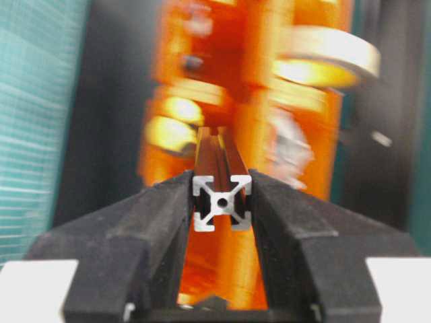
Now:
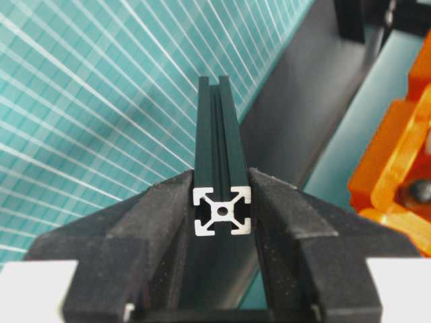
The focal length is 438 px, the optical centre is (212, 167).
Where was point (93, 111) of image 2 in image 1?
out of view
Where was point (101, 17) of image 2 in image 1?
out of view
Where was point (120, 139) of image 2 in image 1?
out of view
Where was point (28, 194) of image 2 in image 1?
out of view
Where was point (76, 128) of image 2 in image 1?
out of view
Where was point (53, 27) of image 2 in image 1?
out of view
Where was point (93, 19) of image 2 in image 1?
out of view
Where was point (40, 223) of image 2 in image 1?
out of view
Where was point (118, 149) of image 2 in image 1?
out of view
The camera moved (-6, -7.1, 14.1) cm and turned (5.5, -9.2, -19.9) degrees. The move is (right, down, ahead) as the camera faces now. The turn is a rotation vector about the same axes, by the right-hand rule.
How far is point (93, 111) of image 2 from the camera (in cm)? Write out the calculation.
Match in image 1: out of view, so can't triangulate
Depth ≈ 27.0 cm
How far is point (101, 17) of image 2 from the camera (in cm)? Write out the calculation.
Match in image 1: out of view, so can't triangulate
Depth ≈ 24.4 cm
